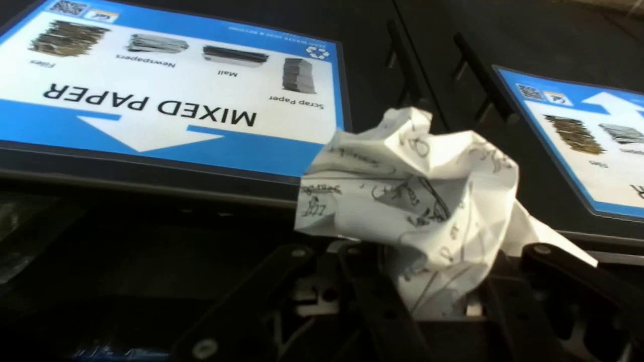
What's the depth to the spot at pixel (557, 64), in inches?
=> 19.2 inches
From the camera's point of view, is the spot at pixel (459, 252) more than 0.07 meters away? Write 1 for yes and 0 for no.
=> 1
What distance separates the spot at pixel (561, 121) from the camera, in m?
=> 0.380 meters
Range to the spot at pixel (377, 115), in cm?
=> 32.0 centimeters
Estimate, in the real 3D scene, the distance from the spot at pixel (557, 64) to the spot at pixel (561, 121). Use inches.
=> 6.2 inches
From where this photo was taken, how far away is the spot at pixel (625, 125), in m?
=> 0.402 meters
